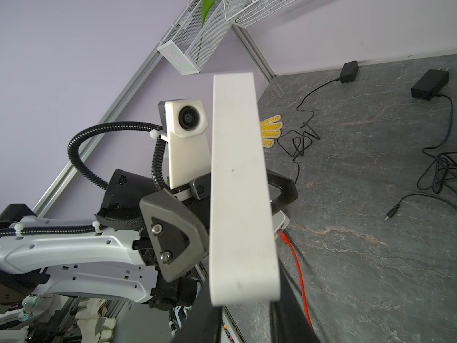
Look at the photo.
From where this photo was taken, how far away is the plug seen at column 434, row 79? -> About 380 millimetres
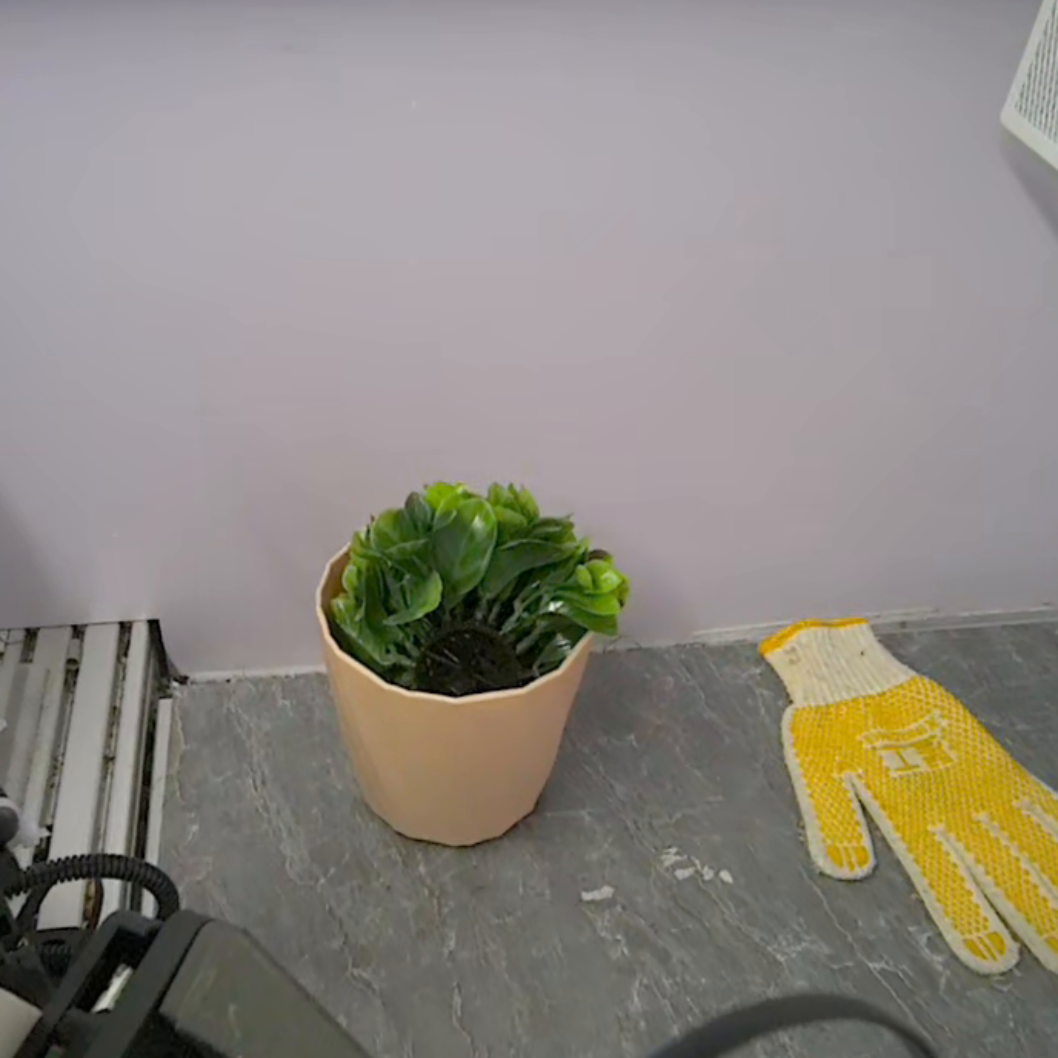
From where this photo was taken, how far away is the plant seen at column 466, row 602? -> About 491 millimetres
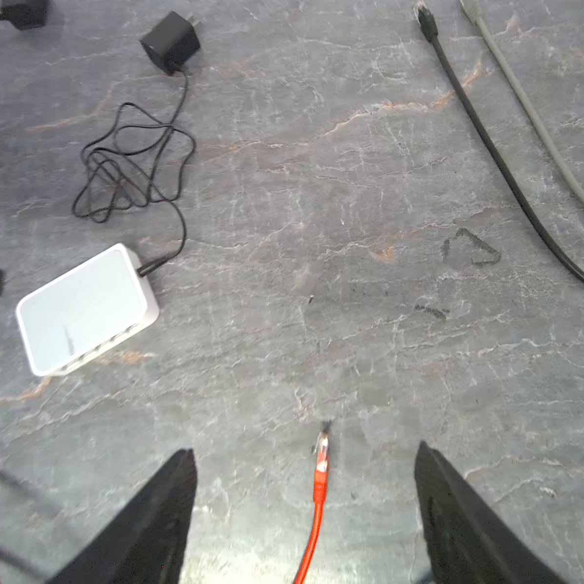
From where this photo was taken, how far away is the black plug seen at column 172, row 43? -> About 344 millimetres
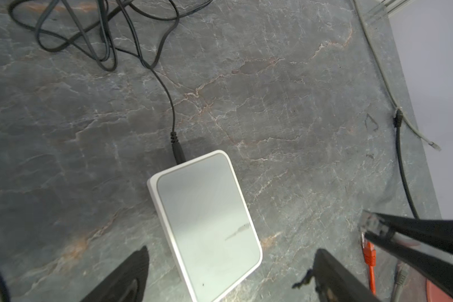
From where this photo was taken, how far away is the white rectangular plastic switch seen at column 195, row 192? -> About 154 millimetres
